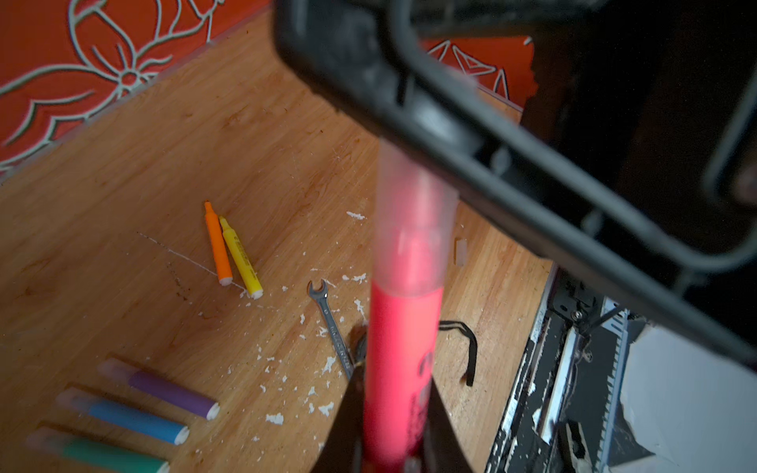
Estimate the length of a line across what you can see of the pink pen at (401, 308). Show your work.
Physical size: about 1.5 cm
Edge pixels: (370, 306), (440, 311)
Size in pixels = sqrt((440 - 370)^2 + (311 - 306)^2) = 70 px
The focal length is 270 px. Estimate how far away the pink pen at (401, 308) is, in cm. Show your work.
Distance = focal length * physical size / size in pixels = 270 * 1.5 / 70 = 5.8 cm
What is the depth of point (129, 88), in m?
0.46
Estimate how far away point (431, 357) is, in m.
0.06
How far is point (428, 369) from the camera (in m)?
0.06
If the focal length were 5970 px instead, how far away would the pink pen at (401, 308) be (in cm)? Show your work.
Distance = focal length * physical size / size in pixels = 5970 * 1.5 / 70 = 127.9 cm
